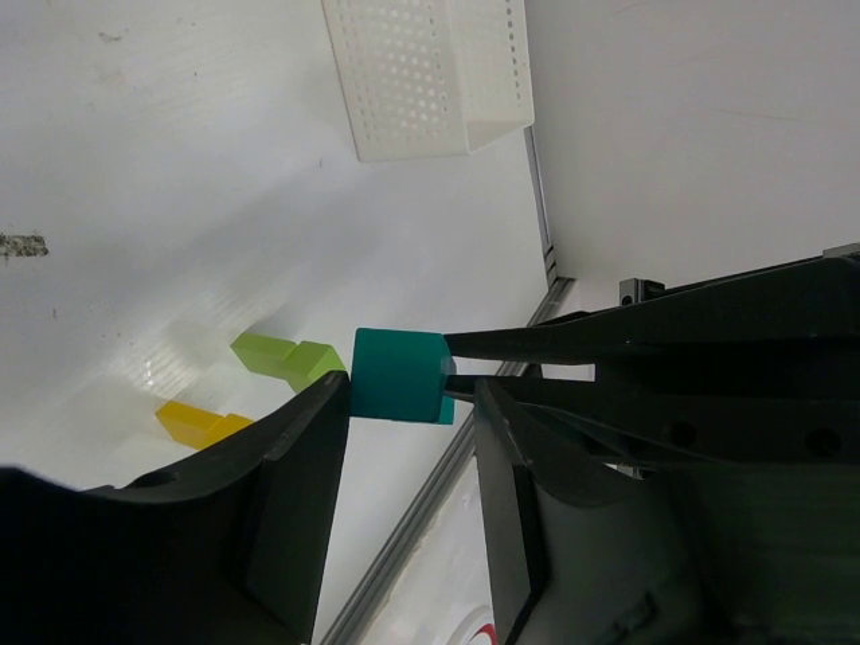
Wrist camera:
The horizontal offset in the image from the tool tip to the small grey scuff located at (x=14, y=245) is 184 mm left.
Distance from the fingertips to the white perforated tray located at (x=434, y=70): 277 mm.
The camera sees the small grey scuff located at (x=14, y=245) at a depth of 238 mm.
